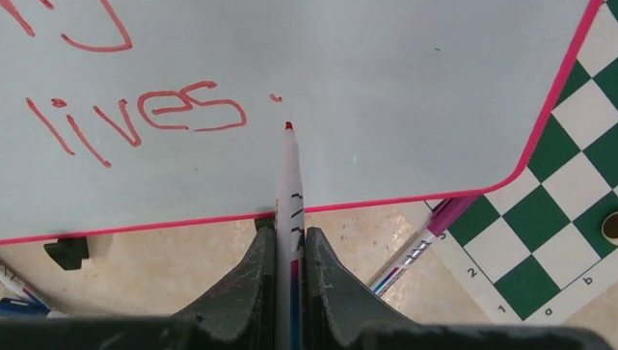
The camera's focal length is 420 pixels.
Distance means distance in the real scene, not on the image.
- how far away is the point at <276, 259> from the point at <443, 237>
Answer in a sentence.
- The vector from the point at <443, 237> to the point at <276, 259> has a length of 232 mm.
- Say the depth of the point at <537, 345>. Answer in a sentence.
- The point at <537, 345> sits 34 mm from the camera.
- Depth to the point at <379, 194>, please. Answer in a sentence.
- The point at <379, 194> sits 283 mm from the camera.
